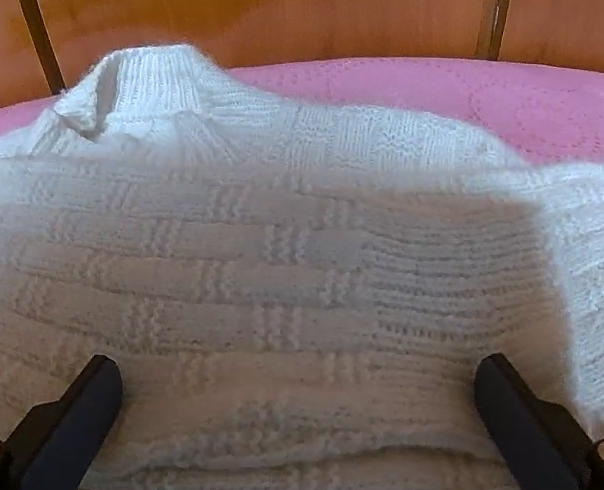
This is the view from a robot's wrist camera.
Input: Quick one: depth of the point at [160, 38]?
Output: 0.335 metres
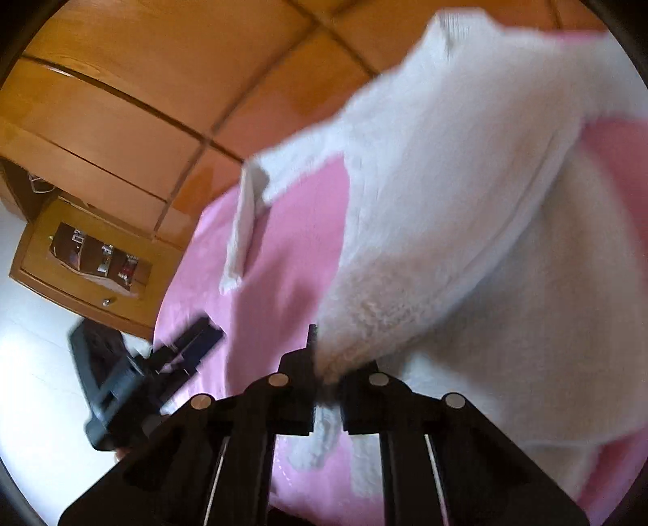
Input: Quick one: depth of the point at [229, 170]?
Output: 0.598 metres
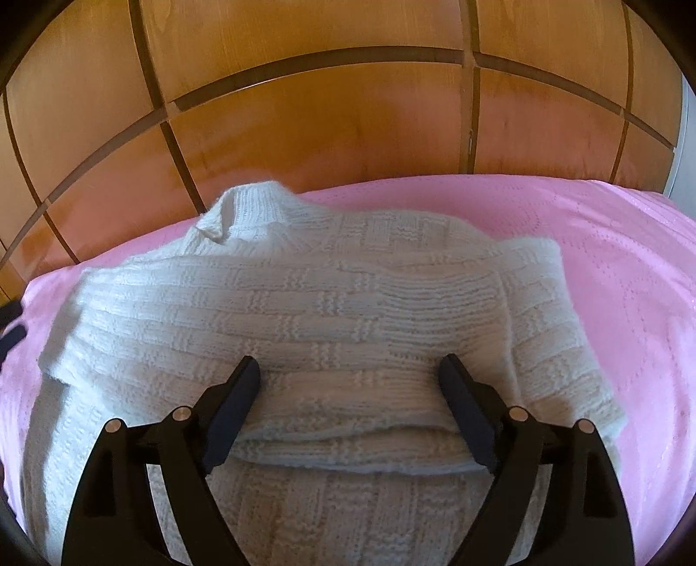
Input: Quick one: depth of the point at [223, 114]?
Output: 0.266 metres
